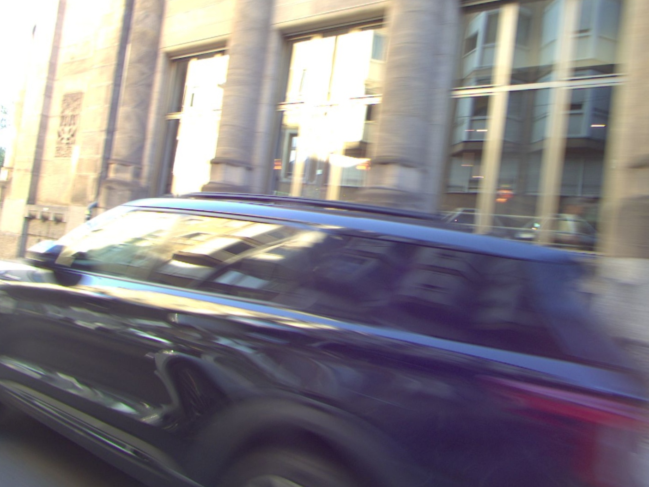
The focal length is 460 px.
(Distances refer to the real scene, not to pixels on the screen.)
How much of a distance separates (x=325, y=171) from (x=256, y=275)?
20.8 meters

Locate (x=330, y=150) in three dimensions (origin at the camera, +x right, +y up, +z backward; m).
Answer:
(0.30, 4.43, -22.60)

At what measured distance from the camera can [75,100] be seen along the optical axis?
11.3m

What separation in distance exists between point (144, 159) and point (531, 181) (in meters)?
8.11

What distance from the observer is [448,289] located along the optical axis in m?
1.71

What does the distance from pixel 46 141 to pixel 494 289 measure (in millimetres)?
13246

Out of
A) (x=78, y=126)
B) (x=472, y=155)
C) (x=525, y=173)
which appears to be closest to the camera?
(x=525, y=173)

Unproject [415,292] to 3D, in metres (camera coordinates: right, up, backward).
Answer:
(0.38, -0.20, -1.90)

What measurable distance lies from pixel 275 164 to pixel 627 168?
5813mm

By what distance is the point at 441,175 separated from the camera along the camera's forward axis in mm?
6870

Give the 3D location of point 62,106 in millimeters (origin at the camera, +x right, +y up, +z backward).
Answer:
(-6646, 3345, -11580)

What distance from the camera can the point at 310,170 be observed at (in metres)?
23.0

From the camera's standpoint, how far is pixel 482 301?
1656mm

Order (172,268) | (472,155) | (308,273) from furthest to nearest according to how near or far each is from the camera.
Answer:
(472,155) → (172,268) → (308,273)

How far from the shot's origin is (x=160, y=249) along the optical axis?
2.43m

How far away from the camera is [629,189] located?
5348mm

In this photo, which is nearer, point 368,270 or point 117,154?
point 368,270

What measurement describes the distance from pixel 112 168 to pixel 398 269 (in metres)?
9.90

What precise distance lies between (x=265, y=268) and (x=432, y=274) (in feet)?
2.52

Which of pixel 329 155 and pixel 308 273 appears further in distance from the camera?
pixel 329 155

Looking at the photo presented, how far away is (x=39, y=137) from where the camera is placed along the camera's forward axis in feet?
38.9

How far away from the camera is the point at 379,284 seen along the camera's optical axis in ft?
6.12

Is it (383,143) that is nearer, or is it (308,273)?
(308,273)
